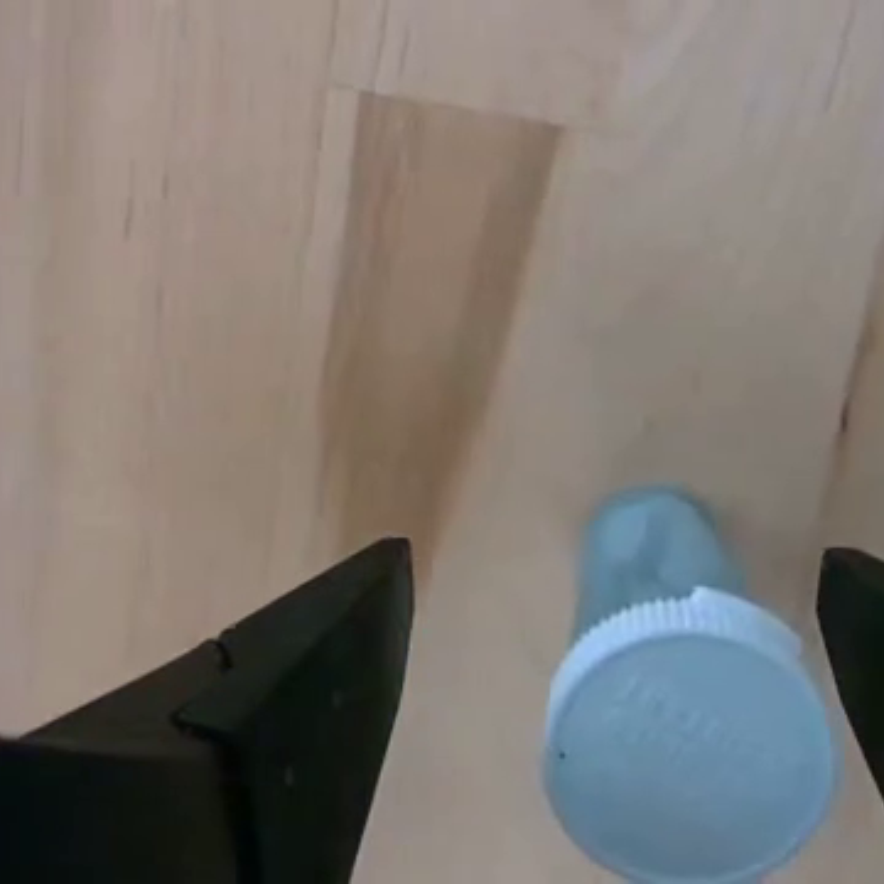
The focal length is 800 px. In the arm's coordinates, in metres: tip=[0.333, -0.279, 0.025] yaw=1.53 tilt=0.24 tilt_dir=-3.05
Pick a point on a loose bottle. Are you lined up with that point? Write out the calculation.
Loose bottle: pixel (681, 701)
Spot straight below the gripper: (629, 586)
Offset right in the image: about 0.003 m
Offset up in the image: about -0.002 m
Image right, in the arm's axes = (cos(yaw), sin(yaw)) = (cos(1.53), sin(1.53)) = (0.041, 0.999)
Image up, in the arm's axes = (-sin(yaw), cos(yaw)) = (-0.999, 0.041)
Move = offset right * image right + offset up * image up = 0.003 * (0.041, 0.999) + (-0.002) * (-0.999, 0.041) = (0.002, 0.003) m
Target = tip + move = (0.333, -0.279) + (0.002, 0.003) = (0.335, -0.276) m
Distance to move = sqrt(0.002^2 + 0.003^2) = 0.004 m
Lined up (within 0.02 m)? 0.004 < 0.02, so yes
